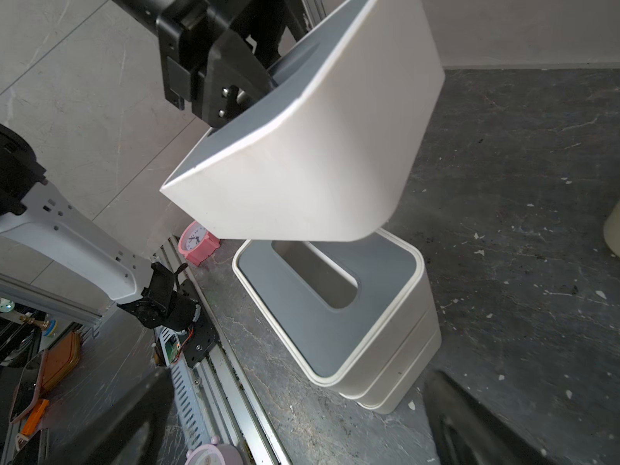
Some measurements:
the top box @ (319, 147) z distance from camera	0.09 m
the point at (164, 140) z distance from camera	0.67 m
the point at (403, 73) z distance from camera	0.12 m
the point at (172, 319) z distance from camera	0.48 m
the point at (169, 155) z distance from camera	0.69 m
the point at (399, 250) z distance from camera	0.22 m
